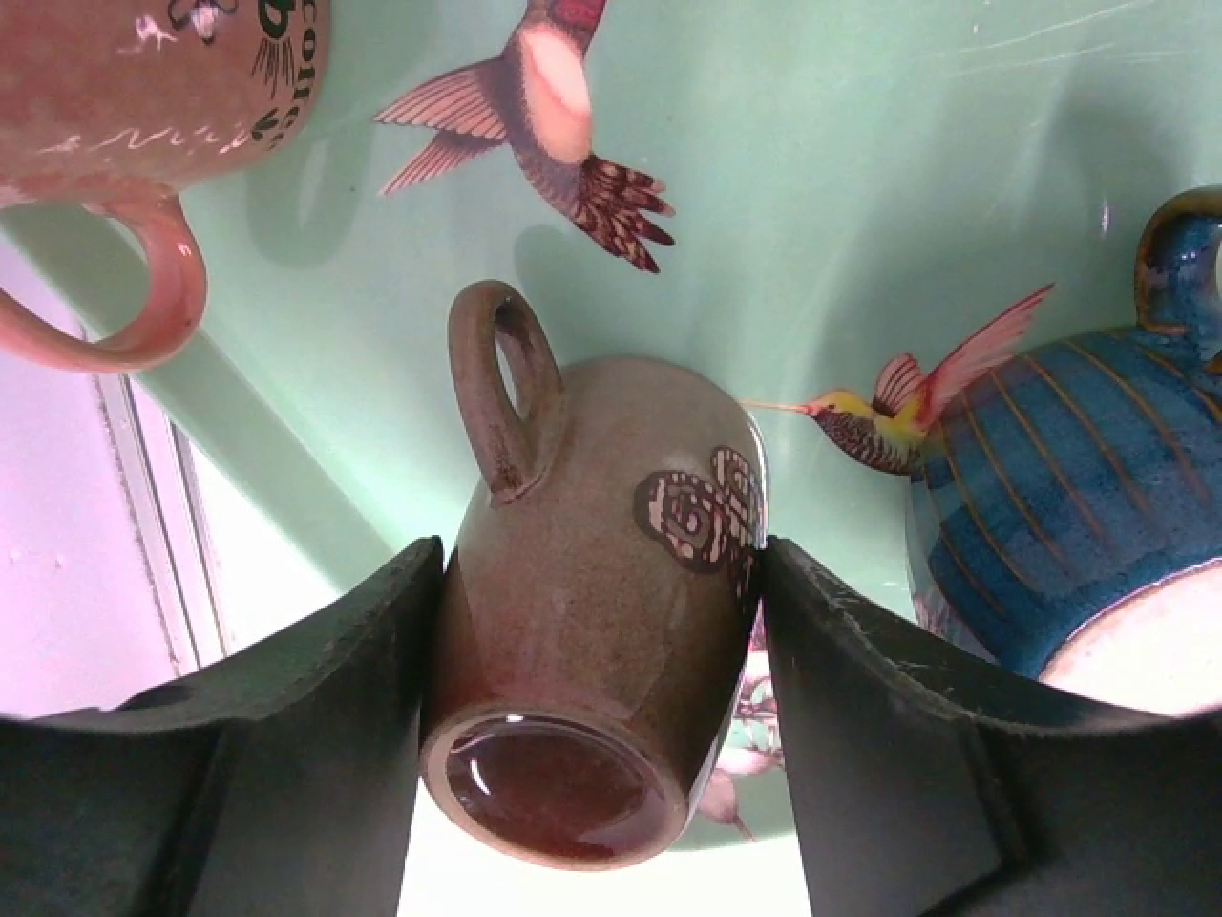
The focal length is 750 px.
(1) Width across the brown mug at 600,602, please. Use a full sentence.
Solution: Measured across, the brown mug at 600,602 comes to 0.057m.
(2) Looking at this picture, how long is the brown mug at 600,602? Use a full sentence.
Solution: From one end to the other, the brown mug at 600,602 is roughly 0.097m.
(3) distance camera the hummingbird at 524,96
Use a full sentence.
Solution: The hummingbird at 524,96 has a depth from the camera of 0.141m.
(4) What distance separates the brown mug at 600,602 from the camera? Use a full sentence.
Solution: The depth of the brown mug at 600,602 is 0.116m.
